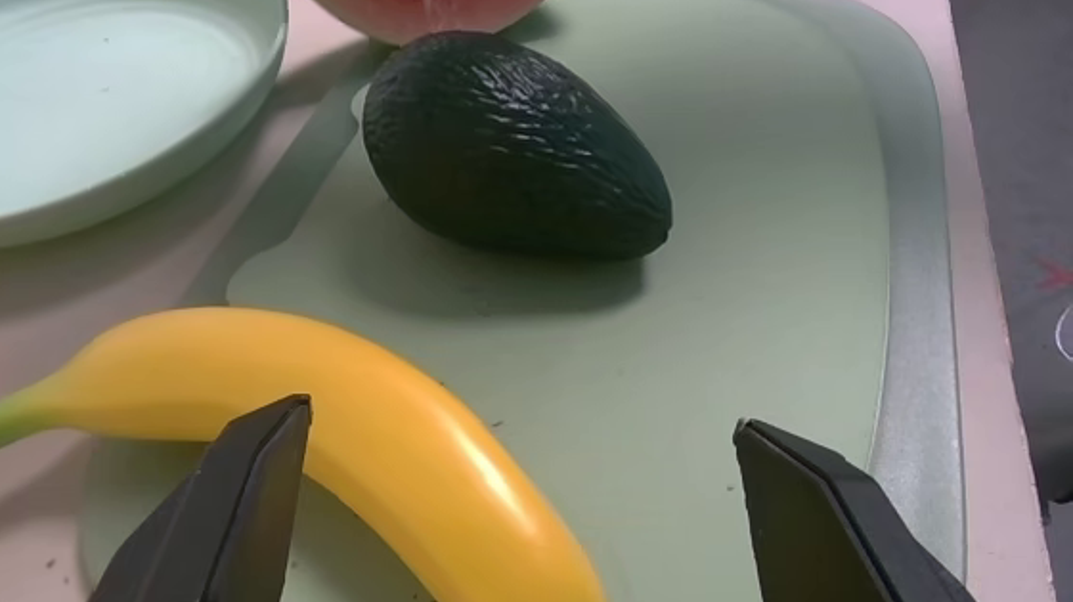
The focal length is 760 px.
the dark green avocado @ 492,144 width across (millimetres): 59
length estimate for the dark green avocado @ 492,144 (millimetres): 86
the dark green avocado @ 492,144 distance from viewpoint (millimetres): 211
